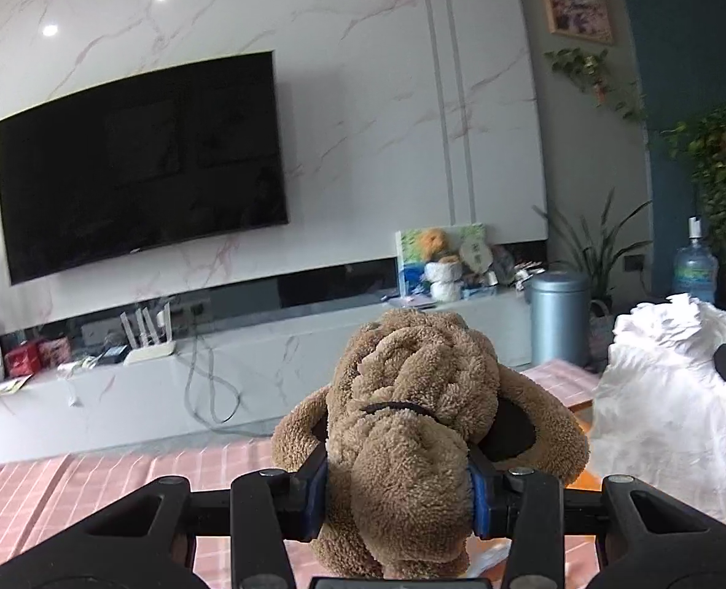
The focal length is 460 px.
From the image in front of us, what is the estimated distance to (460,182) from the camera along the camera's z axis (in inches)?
76.32

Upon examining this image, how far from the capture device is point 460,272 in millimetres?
1840

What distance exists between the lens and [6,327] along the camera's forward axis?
159.5 cm

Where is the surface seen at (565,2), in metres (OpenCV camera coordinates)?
(1.021, -1.601, 1.907)

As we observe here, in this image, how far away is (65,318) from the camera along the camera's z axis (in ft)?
5.449

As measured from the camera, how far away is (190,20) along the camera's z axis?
5.168 feet

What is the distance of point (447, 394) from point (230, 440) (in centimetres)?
156.4

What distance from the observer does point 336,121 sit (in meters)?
1.785

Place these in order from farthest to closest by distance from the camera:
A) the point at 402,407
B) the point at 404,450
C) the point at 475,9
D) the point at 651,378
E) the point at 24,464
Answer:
the point at 475,9, the point at 24,464, the point at 651,378, the point at 402,407, the point at 404,450

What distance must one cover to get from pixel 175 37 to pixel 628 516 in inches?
81.01

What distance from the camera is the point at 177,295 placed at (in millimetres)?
1758

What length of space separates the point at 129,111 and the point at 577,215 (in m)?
2.068

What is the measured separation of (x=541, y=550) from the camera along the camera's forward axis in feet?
0.211

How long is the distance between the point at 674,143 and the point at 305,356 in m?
2.211

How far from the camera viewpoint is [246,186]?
165.1 centimetres

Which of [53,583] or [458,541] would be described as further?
[458,541]

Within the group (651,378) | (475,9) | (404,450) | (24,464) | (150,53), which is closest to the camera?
(404,450)

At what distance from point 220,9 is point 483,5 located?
1176 millimetres

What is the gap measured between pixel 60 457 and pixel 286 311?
49.55 inches

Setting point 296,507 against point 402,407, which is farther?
point 402,407

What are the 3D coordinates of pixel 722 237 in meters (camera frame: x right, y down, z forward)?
(2.127, -0.416, 2.126)

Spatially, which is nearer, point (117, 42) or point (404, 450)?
point (404, 450)

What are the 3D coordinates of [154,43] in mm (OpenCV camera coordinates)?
(-876, -1062, 1560)
